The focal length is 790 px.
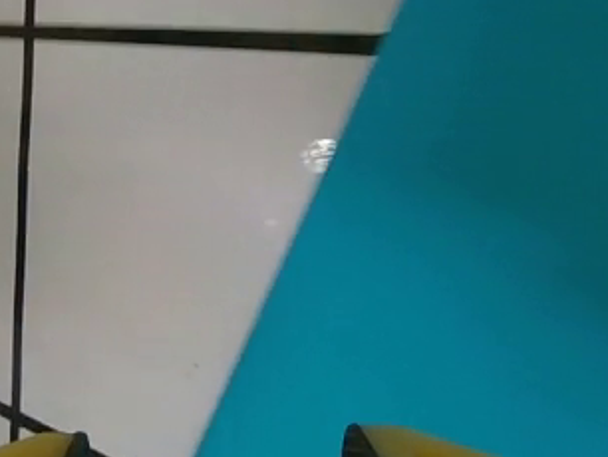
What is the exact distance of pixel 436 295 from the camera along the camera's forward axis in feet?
0.447

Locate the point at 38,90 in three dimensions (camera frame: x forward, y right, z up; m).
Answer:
(0.184, -0.065, 0.034)

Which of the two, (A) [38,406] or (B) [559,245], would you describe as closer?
(B) [559,245]

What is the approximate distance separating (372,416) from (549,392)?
0.104 ft

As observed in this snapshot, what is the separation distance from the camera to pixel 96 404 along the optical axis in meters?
0.185

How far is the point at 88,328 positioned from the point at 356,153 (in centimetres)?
8.3

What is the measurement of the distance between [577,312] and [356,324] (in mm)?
37

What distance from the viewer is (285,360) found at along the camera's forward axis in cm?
15.4

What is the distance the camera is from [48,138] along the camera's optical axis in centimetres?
18.4

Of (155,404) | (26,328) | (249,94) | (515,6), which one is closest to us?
(515,6)

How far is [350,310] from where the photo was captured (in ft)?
0.476

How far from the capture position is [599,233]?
0.122 m

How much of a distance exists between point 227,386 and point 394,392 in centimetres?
3.7

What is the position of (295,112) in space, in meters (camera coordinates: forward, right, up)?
(0.147, -0.002, 0.022)

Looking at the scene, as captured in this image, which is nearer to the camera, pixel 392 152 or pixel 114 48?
pixel 392 152

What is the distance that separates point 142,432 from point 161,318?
28 millimetres

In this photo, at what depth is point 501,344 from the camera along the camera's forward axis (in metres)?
0.132

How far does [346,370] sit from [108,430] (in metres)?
0.069

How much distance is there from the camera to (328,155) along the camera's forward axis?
14.4cm

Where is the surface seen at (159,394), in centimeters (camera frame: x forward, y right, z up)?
(17.4, -3.2, -3.7)

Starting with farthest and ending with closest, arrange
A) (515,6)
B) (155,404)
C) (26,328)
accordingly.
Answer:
(26,328) > (155,404) > (515,6)

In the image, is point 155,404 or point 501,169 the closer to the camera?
point 501,169

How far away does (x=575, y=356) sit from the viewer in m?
0.126
